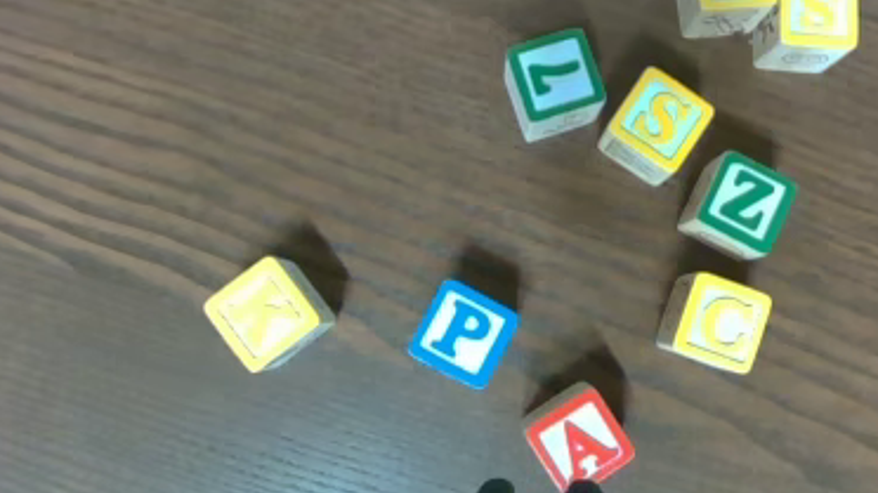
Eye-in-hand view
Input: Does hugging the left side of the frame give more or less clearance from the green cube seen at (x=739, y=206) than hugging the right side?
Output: More.
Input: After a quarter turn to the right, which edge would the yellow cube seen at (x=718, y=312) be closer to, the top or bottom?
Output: Bottom.
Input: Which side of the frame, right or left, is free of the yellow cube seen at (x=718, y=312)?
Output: Left.
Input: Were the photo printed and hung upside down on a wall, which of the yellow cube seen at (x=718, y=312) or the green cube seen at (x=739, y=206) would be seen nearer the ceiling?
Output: The yellow cube.
